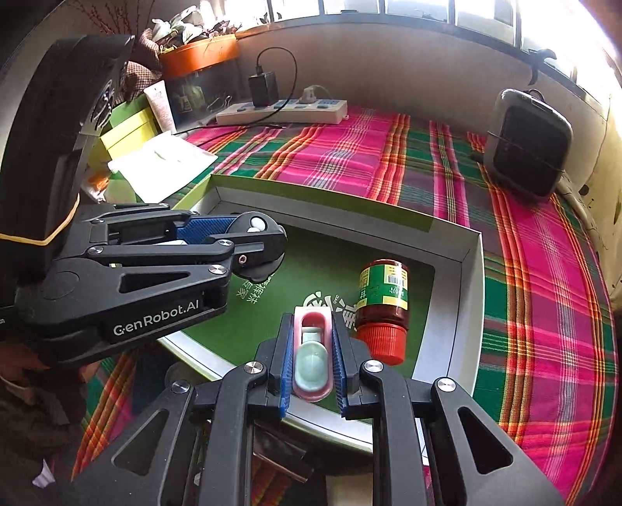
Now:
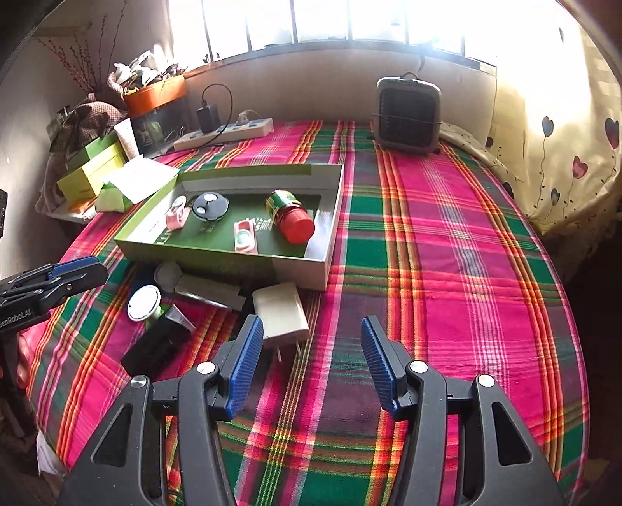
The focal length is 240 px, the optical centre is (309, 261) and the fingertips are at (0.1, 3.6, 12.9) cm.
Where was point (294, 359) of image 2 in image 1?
out of view
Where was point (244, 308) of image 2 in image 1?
[309, 479]
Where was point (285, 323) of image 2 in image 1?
out of view
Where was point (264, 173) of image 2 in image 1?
[349, 208]
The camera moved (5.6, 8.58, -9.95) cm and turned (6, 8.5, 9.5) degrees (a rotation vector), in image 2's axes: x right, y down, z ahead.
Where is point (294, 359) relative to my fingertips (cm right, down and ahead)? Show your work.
In image 1: out of view, so can't triangulate
Estimated depth ≈ 15.2 cm
Right of the camera ≈ -1.0 cm
Down from the camera ≈ 6.6 cm
From the fingertips = (right, down, depth) - fingertips = (-1.0, 6.6, 15.2) - (0.1, 3.6, 12.9) = (-1.1, 3.0, 2.3) cm
If I closed now, would that point be between the fingertips? no
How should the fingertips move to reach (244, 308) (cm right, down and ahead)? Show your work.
In image 1: (309, 479)
Lens distortion: too large to triangulate
Estimated depth ≈ 17.3 cm
Right of the camera ≈ -4.9 cm
Down from the camera ≈ 3.5 cm
From the fingertips = (right, down, depth) - fingertips = (-4.9, 3.5, 17.3) - (0.1, 3.6, 12.9) = (-5.0, -0.1, 4.4) cm
If I closed now, would that point be between the fingertips? no
